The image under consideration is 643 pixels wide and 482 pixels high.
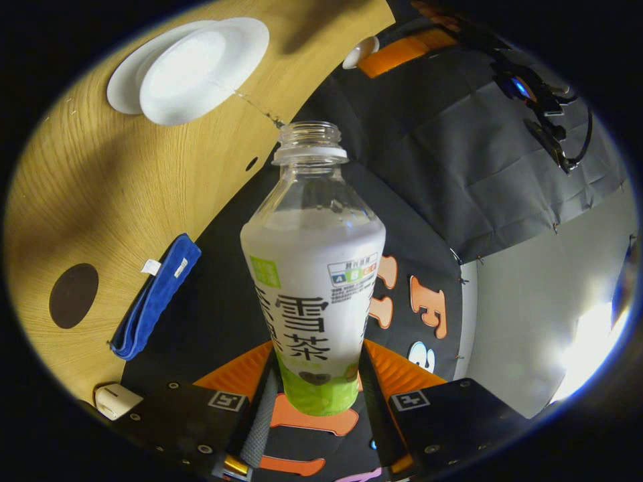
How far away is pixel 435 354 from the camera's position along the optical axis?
69.3 cm

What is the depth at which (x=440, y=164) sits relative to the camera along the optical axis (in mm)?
828

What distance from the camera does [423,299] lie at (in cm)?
78.0

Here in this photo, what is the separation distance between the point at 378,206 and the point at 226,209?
569 mm

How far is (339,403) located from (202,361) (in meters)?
0.391

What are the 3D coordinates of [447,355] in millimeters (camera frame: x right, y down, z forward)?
(597, 606, 743)

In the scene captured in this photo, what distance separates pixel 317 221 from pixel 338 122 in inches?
36.52

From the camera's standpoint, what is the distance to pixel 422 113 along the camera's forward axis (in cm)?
66.7

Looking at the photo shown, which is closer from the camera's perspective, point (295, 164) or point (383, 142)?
point (295, 164)

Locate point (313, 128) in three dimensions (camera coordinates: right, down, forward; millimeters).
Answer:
(-3, -51, 74)

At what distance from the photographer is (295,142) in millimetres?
77

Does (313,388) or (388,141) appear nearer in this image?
(313,388)

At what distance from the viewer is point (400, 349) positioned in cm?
60.0

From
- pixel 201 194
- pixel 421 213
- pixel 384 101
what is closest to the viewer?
pixel 201 194

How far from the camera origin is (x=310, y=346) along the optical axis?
0.276ft

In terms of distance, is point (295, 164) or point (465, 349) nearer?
point (295, 164)

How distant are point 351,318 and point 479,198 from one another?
120.2cm

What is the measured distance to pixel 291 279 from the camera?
2.77 inches

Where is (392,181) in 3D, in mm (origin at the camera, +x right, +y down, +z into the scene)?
(333, -315, 928)

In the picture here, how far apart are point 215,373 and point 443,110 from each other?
101.9cm

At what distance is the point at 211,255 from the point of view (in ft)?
1.562

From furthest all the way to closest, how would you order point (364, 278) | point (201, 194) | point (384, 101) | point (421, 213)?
1. point (421, 213)
2. point (384, 101)
3. point (201, 194)
4. point (364, 278)

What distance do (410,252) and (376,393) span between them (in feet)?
2.816
